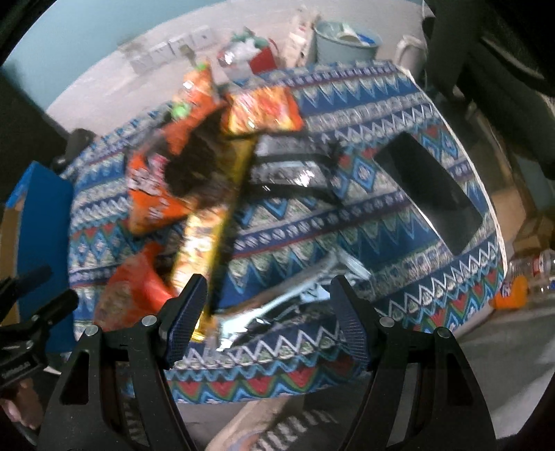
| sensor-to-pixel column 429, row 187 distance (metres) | 0.196 |
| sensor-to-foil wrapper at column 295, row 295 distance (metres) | 0.170 |
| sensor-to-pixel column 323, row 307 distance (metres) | 0.182 |
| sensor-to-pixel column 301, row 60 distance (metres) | 0.598 |
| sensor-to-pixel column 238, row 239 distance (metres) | 0.226 |
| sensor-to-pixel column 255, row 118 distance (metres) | 0.228 |
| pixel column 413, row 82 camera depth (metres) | 0.229 |
